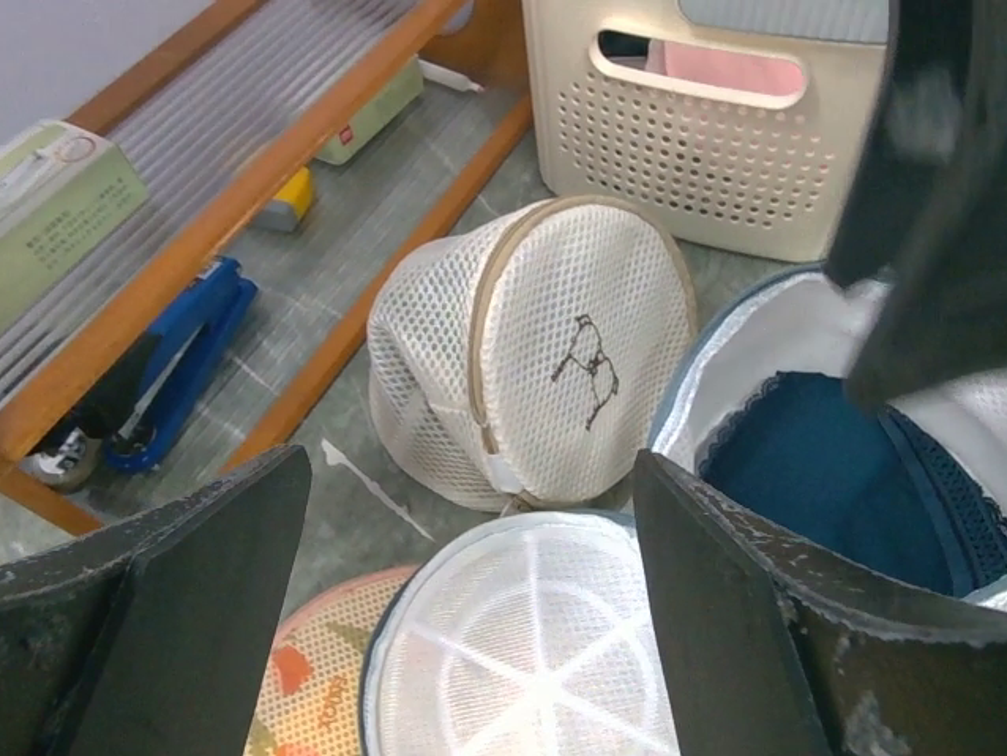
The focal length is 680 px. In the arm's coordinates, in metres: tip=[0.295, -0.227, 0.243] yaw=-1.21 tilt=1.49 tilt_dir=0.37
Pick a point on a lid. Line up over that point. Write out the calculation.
Lid: at (515, 666)
Where the gripper would land: (527, 651)
Gap right in the picture ≈ -0.006 m
Gap up in the picture ≈ -0.006 m
Picture right, in the arm's axes = (cos(yaw), sin(yaw)) = (cos(-1.21), sin(-1.21)) = (0.353, -0.936)
Picture up, in the arm's axes = (-sin(yaw), cos(yaw)) = (0.936, 0.353)
Move = gap right × picture right + gap up × picture up = -0.006 × (0.353, -0.936) + (-0.006) × (0.936, 0.353) = (-0.008, 0.003) m
New position = tip + move = (0.295, -0.227) + (-0.008, 0.003) = (0.287, -0.224) m
Length of the move = √((-0.008)² + 0.003²) = 0.009 m
Lined up before the move (within 0.02 m)? 0.009 < 0.02, so yes
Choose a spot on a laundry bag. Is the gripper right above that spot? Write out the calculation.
Laundry bag: at (534, 330)
Where the gripper would land: (527, 651)
Gap right in the picture ≈ 0.009 m
Gap up in the picture ≈ 0.126 m
Picture right, in the arm's axes = (cos(yaw), sin(yaw)) = (cos(-1.21), sin(-1.21)) = (0.353, -0.936)
Picture up, in the arm's axes = (-sin(yaw), cos(yaw)) = (0.936, 0.353)
Move = gap right × picture right + gap up × picture up = 0.009 × (0.353, -0.936) + 0.126 × (0.936, 0.353) = (0.121, 0.036) m
New position = tip + move = (0.295, -0.227) + (0.121, 0.036) = (0.416, -0.191) m
Length of the move = √(0.121² + 0.036²) = 0.126 m
Lined up (within 0.02 m)? 0.126 ≥ 0.02, so no
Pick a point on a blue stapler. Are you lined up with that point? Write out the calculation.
Blue stapler: at (120, 430)
Where the gripper would land: (527, 651)
Gap right in the picture ≈ -0.237 m
Gap up in the picture ≈ 0.129 m
Picture right, in the arm's axes = (cos(yaw), sin(yaw)) = (cos(-1.21), sin(-1.21)) = (0.353, -0.936)
Picture up, in the arm's axes = (-sin(yaw), cos(yaw)) = (0.936, 0.353)
Move = gap right × picture right + gap up × picture up = -0.237 × (0.353, -0.936) + 0.129 × (0.936, 0.353) = (0.037, 0.267) m
New position = tip + move = (0.295, -0.227) + (0.037, 0.267) = (0.332, 0.040) m
Length of the move = √(0.037² + 0.267²) = 0.270 m
Lined up (within 0.02 m)? 0.270 ≥ 0.02, so no
